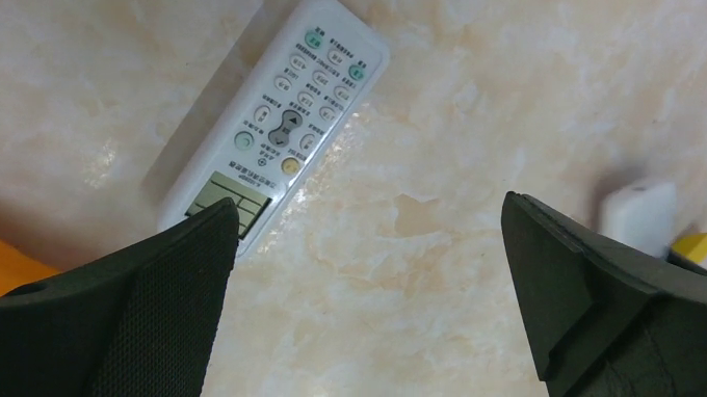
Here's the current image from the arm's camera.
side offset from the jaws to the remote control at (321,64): 24 millimeters to the left
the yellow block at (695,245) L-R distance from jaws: 282 millimeters to the right
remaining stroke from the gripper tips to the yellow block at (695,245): 107 millimeters
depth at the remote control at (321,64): 199 millimeters
